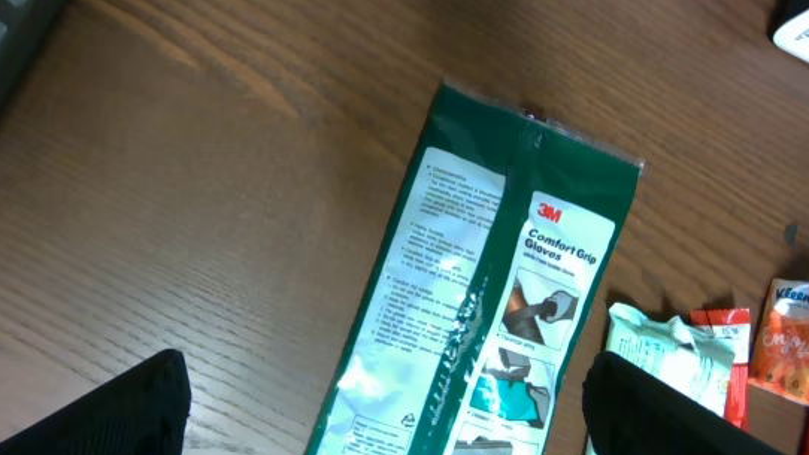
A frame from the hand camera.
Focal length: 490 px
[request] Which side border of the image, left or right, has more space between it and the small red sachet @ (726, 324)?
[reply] left
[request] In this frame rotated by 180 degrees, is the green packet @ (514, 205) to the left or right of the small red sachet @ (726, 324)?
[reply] right
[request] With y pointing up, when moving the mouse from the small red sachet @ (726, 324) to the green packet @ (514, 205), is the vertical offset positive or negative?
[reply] positive
